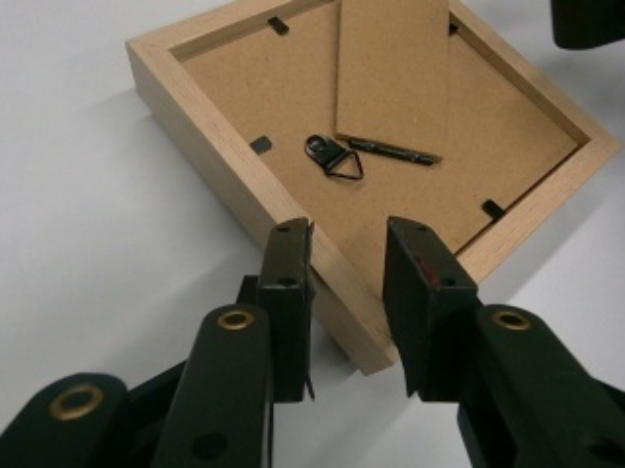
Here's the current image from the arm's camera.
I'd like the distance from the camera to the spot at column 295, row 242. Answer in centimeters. Maybe 8.5 centimeters.
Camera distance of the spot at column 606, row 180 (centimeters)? Its depth is about 18.8 centimeters.
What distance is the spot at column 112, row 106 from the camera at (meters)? 0.152 meters.
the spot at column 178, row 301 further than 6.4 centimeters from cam yes
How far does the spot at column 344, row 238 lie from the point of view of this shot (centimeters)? Depth: 10.8 centimeters.
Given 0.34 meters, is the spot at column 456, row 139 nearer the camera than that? yes
